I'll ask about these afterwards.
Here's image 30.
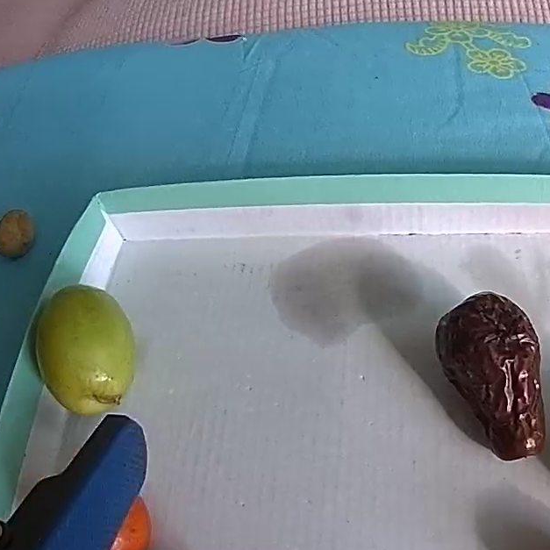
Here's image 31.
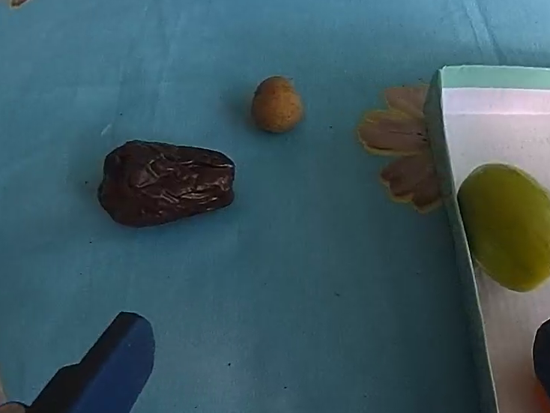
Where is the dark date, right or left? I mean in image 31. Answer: Left
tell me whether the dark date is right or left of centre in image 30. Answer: Right
